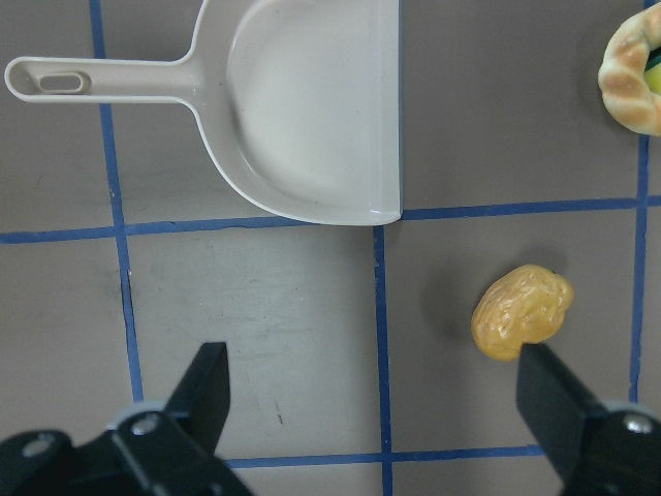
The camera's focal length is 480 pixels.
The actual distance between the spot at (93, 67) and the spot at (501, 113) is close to 34.9 cm.
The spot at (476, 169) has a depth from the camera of 43.9 cm.
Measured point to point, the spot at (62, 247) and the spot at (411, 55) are 36.6 cm apart.
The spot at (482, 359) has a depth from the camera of 45.5 cm.
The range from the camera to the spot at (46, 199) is 43.8 cm.
